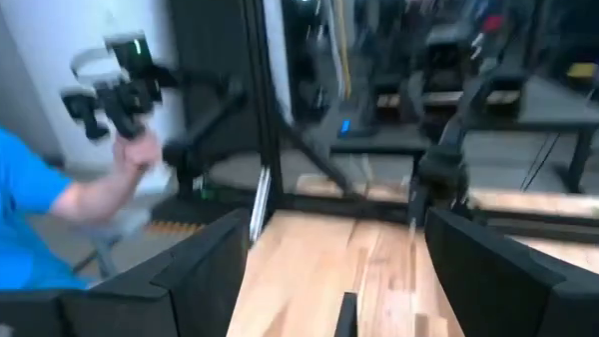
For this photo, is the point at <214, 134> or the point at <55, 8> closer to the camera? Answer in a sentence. Measured from the camera, the closer of the point at <214, 134> and the point at <55, 8> is the point at <214, 134>.
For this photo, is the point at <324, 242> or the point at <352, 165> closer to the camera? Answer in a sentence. Measured from the camera, the closer of the point at <324, 242> and the point at <352, 165> is the point at <324, 242>.
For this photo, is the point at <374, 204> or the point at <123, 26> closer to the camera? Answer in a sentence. Measured from the camera, the closer of the point at <374, 204> and the point at <123, 26> is the point at <374, 204>.
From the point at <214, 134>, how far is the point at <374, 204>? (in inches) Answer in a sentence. The actual distance between the point at <214, 134> and the point at <374, 204> is close to 17.4 inches.
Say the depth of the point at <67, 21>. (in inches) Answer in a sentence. Seen from the camera, the point at <67, 21> lies at a depth of 102.2 inches.
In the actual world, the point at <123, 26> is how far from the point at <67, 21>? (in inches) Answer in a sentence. distance from the point at <123, 26> to the point at <67, 21> is roughly 16.6 inches
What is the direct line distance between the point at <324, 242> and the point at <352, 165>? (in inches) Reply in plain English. Straight-line distance, the point at <324, 242> to the point at <352, 165>: 15.9 inches.
